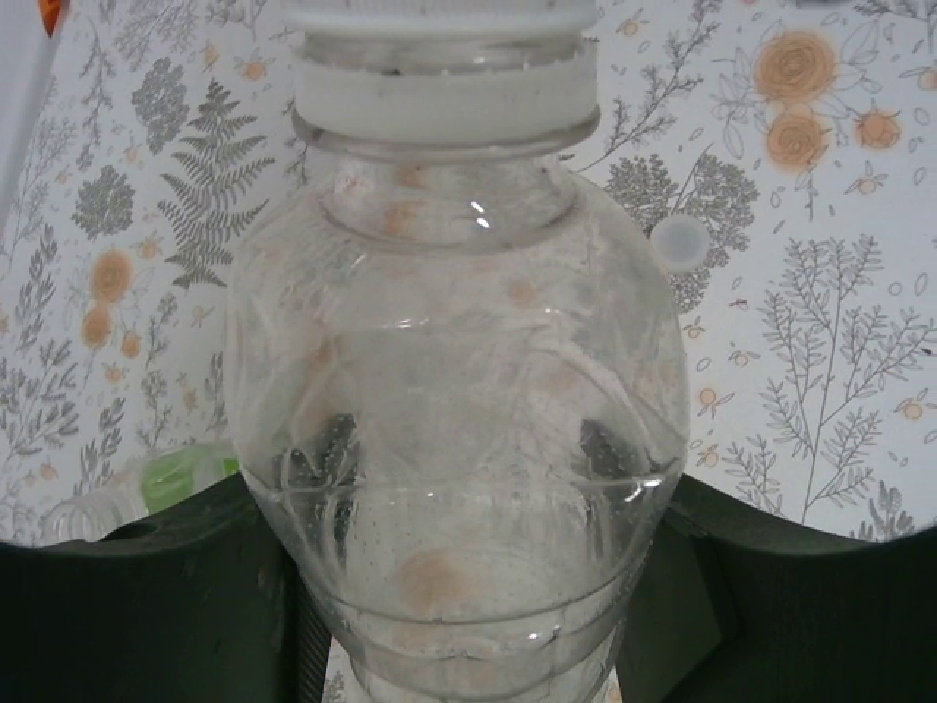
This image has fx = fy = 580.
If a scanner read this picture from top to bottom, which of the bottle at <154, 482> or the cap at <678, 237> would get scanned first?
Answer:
the cap
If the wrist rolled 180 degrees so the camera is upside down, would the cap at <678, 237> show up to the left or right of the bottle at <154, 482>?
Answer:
left
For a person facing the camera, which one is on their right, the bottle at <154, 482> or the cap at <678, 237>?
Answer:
the bottle
